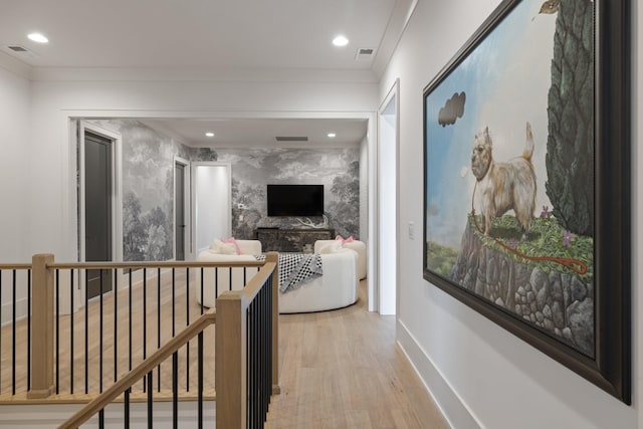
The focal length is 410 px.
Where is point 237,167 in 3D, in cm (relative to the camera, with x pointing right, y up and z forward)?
(-175, 99, 854)

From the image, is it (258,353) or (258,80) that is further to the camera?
(258,80)

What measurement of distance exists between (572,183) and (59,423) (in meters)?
3.23

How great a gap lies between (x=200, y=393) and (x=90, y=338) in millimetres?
2703

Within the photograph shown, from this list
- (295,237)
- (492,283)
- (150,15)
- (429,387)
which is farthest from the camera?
(295,237)

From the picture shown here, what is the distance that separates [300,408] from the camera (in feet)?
8.10

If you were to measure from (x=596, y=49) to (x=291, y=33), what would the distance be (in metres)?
2.96

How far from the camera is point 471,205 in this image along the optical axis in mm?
1868

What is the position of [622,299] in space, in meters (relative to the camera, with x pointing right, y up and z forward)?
(0.70, -0.20, 0.96)

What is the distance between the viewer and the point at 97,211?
5328mm

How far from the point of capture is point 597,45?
101cm

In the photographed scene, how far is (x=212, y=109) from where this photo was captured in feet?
15.3

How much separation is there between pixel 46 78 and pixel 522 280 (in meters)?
5.16

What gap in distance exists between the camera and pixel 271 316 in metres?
2.56

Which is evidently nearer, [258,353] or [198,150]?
[258,353]

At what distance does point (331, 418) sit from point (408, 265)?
132 cm

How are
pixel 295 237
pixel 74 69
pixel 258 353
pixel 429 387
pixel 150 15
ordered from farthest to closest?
pixel 295 237, pixel 74 69, pixel 150 15, pixel 429 387, pixel 258 353

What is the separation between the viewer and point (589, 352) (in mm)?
1070

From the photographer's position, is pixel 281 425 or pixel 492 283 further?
pixel 281 425

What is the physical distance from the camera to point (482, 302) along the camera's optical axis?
1729 mm

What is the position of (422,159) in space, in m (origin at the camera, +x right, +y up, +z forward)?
(0.68, 0.37, 2.74)

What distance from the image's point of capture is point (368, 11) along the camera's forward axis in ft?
10.4

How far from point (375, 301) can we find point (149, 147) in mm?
4357
